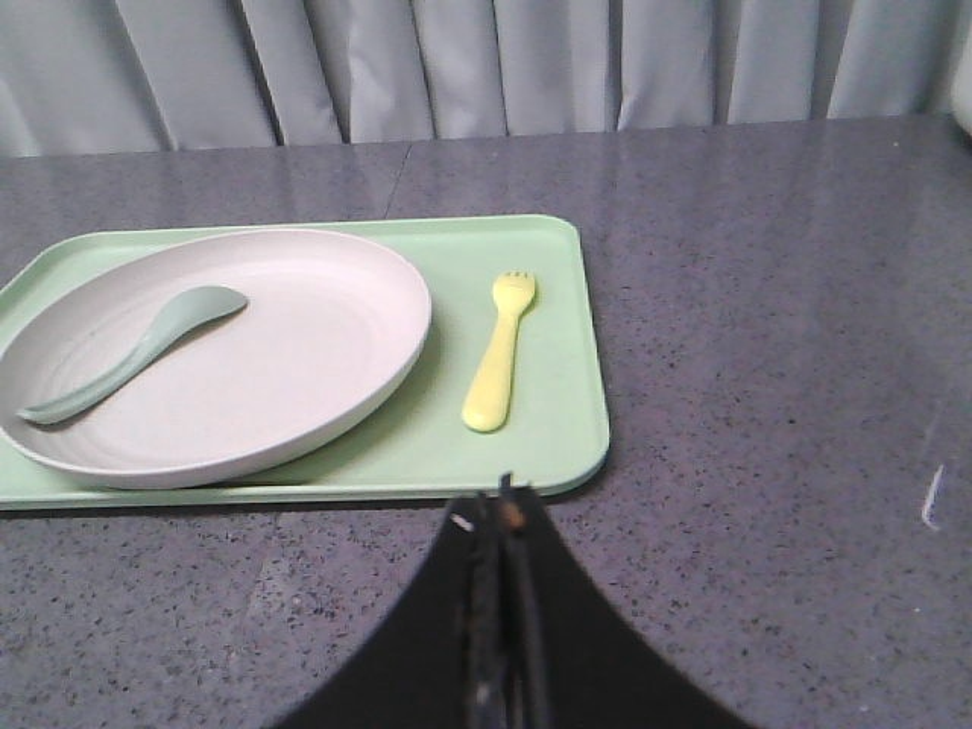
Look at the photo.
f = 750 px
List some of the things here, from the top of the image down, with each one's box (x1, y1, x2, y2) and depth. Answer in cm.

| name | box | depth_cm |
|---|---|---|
| green tray | [0, 216, 609, 510] | 36.0 |
| white oval plate | [0, 229, 431, 489] | 45.4 |
| yellow plastic spoon | [462, 272, 536, 433] | 37.0 |
| gray-green plastic spoon | [17, 286, 248, 425] | 44.6 |

